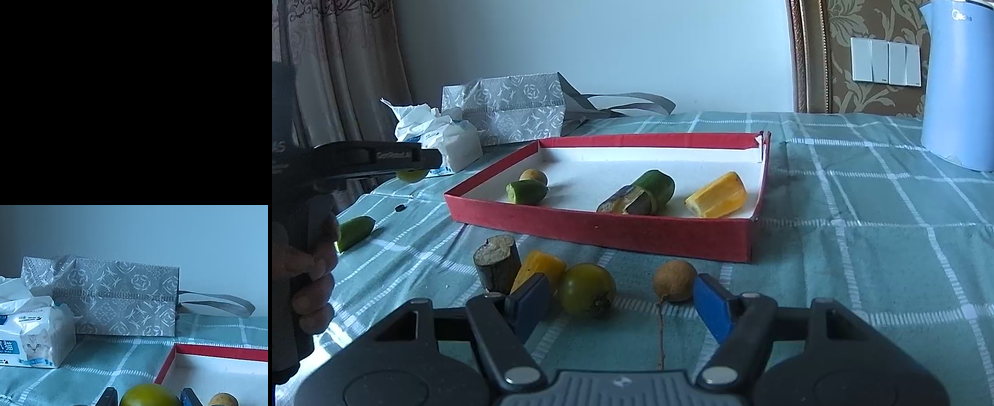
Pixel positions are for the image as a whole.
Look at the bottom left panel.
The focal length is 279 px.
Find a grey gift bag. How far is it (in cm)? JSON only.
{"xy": [115, 299], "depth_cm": 47.6}
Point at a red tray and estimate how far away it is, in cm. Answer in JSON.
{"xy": [263, 354], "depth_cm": 34.9}
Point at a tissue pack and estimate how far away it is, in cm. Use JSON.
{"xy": [28, 341], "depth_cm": 35.9}
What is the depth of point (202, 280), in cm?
73.2
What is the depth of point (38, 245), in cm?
79.1
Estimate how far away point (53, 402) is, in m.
0.300
